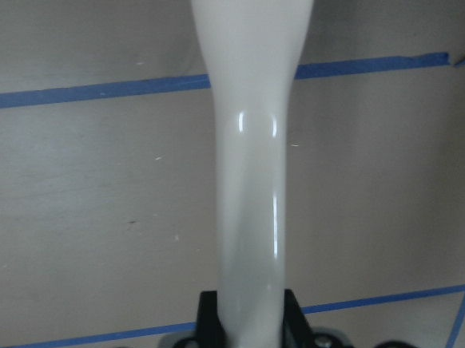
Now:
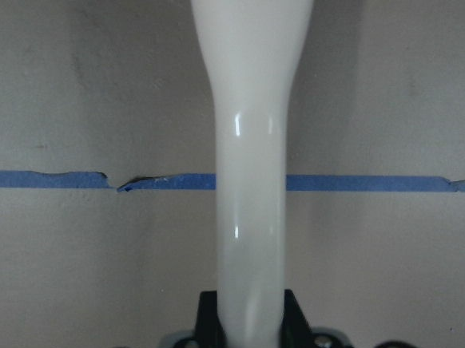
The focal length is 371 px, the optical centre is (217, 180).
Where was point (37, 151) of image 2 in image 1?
[358, 44]
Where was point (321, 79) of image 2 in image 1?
out of view
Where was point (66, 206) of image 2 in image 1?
[367, 90]
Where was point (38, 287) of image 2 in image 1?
[327, 165]
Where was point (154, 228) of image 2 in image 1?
[426, 104]
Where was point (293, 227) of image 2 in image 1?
out of view
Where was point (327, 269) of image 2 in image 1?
out of view
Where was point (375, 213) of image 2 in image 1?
out of view
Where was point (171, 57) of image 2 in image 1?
out of view
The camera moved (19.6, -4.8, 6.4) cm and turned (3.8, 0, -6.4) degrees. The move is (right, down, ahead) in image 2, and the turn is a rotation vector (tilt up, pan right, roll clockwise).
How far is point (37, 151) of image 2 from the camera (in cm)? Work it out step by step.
Same point in image 1: (358, 44)
Lens distortion: small
Corrected for the turn = (358, 44) rotated by (-3.8, 0, 6.4) degrees = (368, 87)
Shift in x = 368 - 37 = 331 px
Pixels from centre = 368 - 217 = 151 px
Depth = (focal length * move right - pixels from centre * move ahead) / shift = (371 * 19.6 - 151 * 6.4) / 331 = (7271.6 - 966.4) / 331 = 6305.2 / 331 = 19.0 cm
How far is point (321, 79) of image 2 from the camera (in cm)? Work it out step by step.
Same point in image 1: out of view, so can't triangulate
Depth by eye ≈ 18.2 cm
